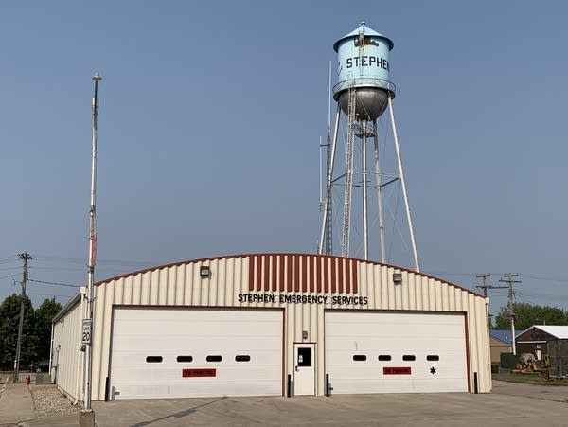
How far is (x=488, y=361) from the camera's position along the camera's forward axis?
28.4 m

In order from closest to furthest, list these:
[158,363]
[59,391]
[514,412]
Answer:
1. [514,412]
2. [158,363]
3. [59,391]

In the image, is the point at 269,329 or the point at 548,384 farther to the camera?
the point at 548,384

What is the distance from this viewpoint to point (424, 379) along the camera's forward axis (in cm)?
2777

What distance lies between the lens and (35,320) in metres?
68.3

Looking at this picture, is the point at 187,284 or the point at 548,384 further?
the point at 548,384

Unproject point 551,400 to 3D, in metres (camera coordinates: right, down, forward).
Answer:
(11.13, 7.76, 25.75)

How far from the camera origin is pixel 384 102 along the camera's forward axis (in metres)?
38.7

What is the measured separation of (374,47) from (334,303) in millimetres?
18748

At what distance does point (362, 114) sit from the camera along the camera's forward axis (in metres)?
39.3

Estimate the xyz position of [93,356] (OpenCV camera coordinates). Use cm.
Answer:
(-724, 543, 2350)

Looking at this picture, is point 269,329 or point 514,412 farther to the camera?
point 269,329

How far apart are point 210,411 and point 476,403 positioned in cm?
1010

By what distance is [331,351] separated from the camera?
2662 centimetres

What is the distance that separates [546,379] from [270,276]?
25051 millimetres

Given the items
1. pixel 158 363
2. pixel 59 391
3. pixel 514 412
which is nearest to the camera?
pixel 514 412

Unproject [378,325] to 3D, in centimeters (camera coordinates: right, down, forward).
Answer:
(418, 496, 2748)

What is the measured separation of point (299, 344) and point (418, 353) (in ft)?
18.9

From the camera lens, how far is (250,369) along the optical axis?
84.1 feet

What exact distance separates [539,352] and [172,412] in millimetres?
56321

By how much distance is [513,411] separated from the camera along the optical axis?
21.1 m

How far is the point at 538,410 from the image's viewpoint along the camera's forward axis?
2162cm

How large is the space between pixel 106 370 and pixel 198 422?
695 centimetres
